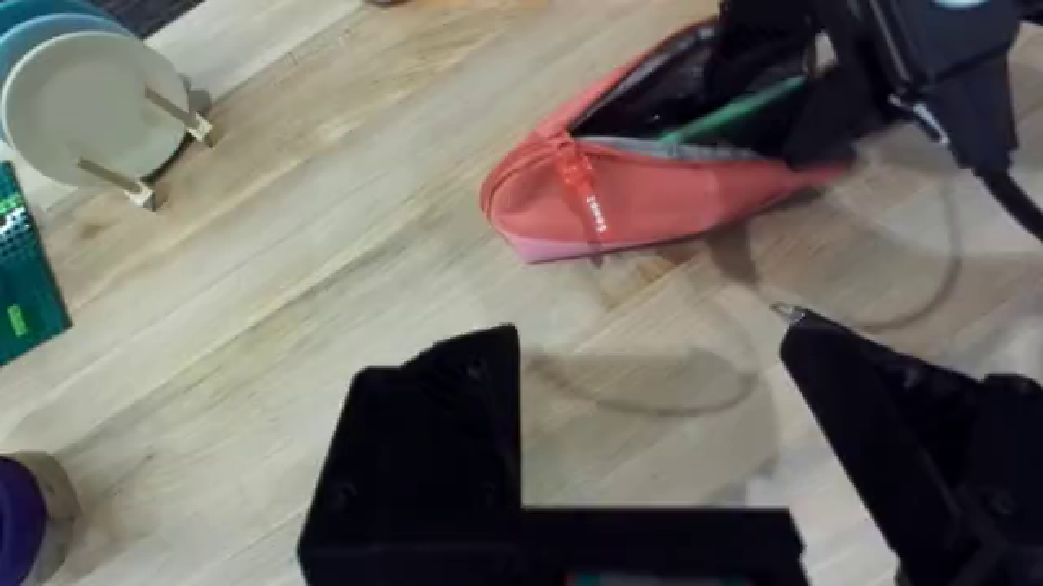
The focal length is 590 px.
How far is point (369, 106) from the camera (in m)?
0.467
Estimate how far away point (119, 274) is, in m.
0.467
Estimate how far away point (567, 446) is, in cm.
40.6
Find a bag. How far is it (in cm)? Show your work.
Pixel: (598, 188)
Endpoints: (489, 219), (803, 85)
Size in the image = √((803 - 489)² + (219 - 85)²) = 341 px
Actual size ≈ 21.2 cm
Depth = focal length · actual size / size in the image = 590 · 21.2 / 341 = 36.7 cm
